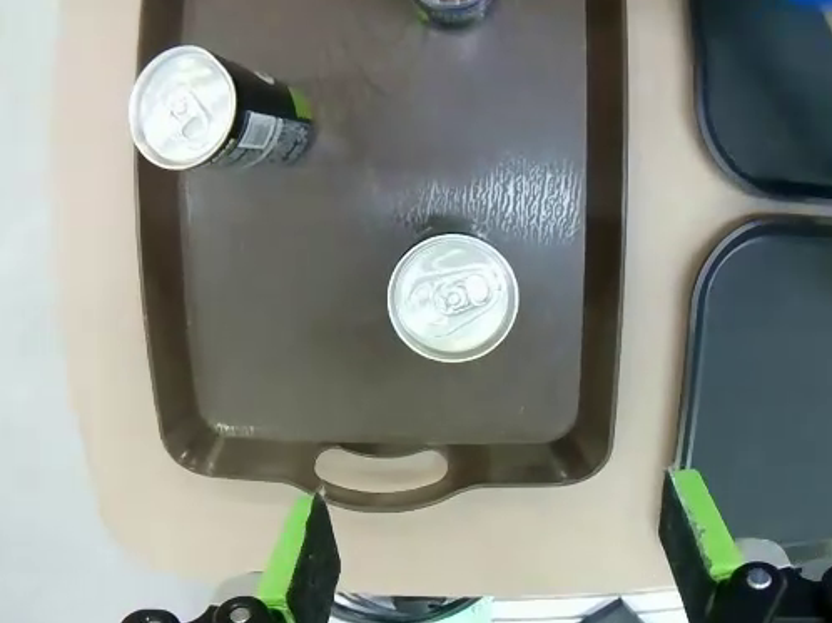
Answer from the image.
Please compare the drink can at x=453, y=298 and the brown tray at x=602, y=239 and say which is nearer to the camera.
the drink can

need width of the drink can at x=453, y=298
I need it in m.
0.05 meters

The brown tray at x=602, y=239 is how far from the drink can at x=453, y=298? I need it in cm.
14 centimeters

